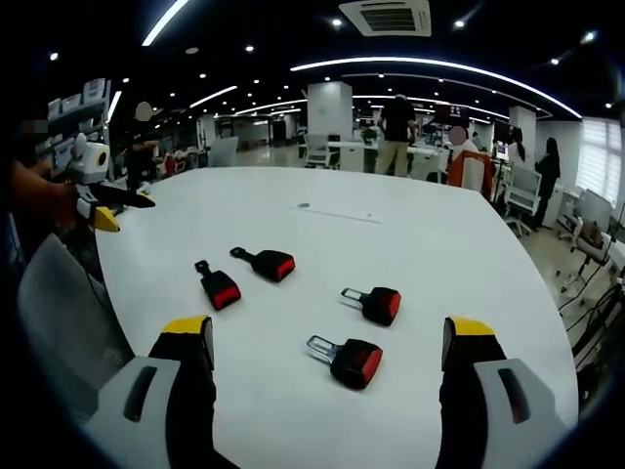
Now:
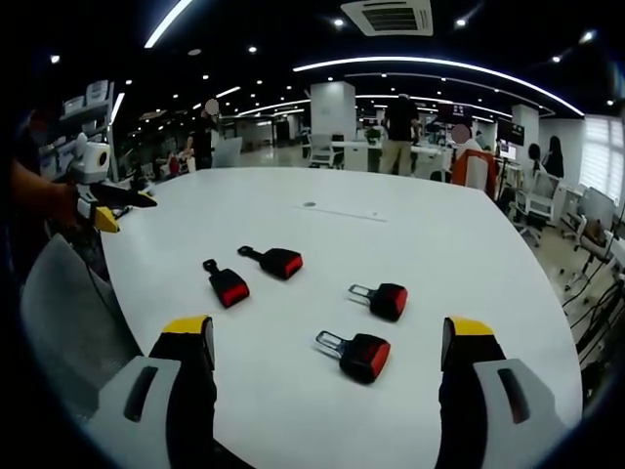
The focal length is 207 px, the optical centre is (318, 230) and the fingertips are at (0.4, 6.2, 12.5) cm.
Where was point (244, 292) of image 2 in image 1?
[235, 295]
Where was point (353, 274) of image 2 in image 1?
[346, 276]
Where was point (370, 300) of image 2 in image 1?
[363, 304]
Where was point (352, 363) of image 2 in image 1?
[344, 369]
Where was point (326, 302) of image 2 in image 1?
[318, 305]
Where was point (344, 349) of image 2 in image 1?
[335, 354]
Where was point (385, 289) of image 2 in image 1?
[377, 293]
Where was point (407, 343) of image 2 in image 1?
[401, 348]
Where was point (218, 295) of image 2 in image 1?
[209, 297]
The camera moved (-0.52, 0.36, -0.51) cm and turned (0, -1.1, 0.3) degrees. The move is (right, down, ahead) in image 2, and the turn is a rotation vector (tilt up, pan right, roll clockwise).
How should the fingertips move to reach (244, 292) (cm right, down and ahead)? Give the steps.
Same point in image 1: (235, 295)
Lens distortion: small
With the camera's turn undone = (235, 295) rotated by (0, 1.1, -0.3) degrees = (240, 295)
Parallax in x = 240 - 244 = -4 px, too small to triangulate
Depth: about 30.5 cm
Right of the camera: about -11.8 cm
Down from the camera: about 10.0 cm
Offset = (right, down, depth) - fingertips = (-11.8, 10.0, 30.5) - (0.4, 6.2, 12.5) = (-12.2, 3.8, 18.0) cm
Between the fingers? no
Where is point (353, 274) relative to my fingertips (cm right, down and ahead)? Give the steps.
Same point in image 1: (346, 276)
Lens distortion: small
With the camera's turn undone = (346, 276) rotated by (0, 1.1, -0.3) degrees = (350, 276)
Parallax in x = 350 - 353 = -3 px, too small to triangulate
Depth: about 36.2 cm
Right of the camera: about 6.2 cm
Down from the camera: about 7.9 cm
Offset = (right, down, depth) - fingertips = (6.2, 7.9, 36.2) - (0.4, 6.2, 12.5) = (5.8, 1.7, 23.7) cm
Between the fingers? no
